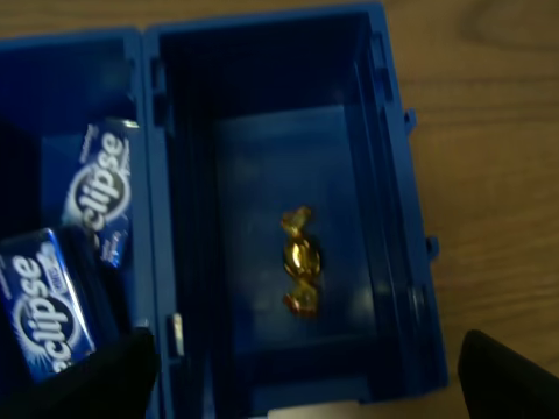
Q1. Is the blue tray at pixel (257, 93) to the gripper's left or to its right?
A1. Easy: left.

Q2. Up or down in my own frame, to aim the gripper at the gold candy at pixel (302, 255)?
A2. Go down.

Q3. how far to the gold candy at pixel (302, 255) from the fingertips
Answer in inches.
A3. It measures 4.2 in.

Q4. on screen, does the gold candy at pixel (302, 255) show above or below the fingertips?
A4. The gold candy at pixel (302, 255) appears above the fingertips in the frame.

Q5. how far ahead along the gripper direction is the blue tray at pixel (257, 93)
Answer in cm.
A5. I'd say 14.0 cm.

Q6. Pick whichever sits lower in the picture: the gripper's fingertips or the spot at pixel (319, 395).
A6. The spot at pixel (319, 395) is lower in the picture.

